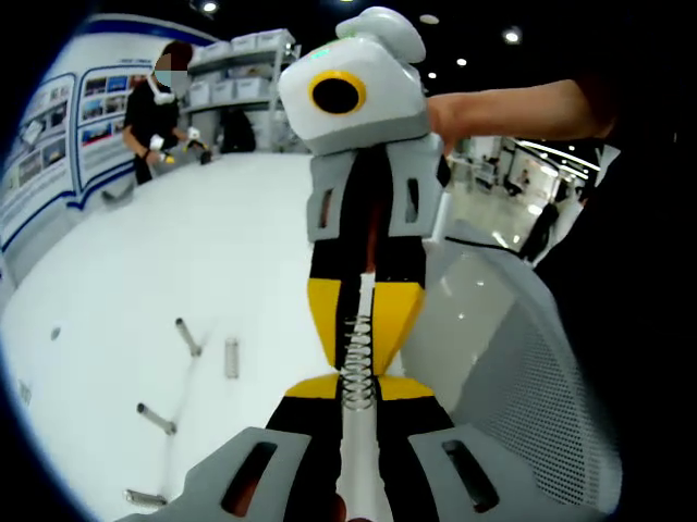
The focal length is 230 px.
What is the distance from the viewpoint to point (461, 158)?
15.975ft

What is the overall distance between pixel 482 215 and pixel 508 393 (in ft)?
13.35

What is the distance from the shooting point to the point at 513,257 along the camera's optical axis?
0.22 meters

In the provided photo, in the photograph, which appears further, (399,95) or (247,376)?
(247,376)

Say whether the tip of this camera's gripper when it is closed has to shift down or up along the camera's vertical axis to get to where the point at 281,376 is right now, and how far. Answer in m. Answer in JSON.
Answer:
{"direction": "down", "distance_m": 0.062}

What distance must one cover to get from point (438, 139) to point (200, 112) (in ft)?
10.70

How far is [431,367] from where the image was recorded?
250mm

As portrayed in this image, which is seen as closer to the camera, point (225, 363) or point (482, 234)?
point (225, 363)

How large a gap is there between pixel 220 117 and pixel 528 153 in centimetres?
708.8

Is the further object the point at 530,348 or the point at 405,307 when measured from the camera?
the point at 530,348

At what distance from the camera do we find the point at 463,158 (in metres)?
4.84

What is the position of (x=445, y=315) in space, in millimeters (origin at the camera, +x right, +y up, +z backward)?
(124, -66, -282)

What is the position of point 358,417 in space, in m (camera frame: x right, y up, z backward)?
(0.007, -0.151, -0.196)

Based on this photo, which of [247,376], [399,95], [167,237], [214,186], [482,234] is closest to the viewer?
[399,95]

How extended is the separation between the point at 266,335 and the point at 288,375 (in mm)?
63

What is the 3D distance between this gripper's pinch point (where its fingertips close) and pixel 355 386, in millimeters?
10

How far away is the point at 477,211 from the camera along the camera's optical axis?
3.64 metres

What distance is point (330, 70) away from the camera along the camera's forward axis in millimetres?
75

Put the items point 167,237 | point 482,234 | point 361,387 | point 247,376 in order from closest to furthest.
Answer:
point 361,387 < point 247,376 < point 482,234 < point 167,237

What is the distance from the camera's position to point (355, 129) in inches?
4.30

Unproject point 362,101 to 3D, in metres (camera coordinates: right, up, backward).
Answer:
(0.005, 0.078, -0.090)

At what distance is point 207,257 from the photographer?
37.5 cm

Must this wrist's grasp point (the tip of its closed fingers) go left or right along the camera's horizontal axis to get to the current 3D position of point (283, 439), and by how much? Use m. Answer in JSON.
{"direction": "left", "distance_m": 0.023}

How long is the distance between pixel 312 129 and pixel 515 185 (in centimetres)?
652.3

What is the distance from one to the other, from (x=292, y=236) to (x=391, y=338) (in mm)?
414

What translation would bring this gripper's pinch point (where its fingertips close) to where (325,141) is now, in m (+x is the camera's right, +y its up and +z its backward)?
(-0.019, 0.131, -0.005)

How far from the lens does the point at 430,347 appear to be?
0.27 metres
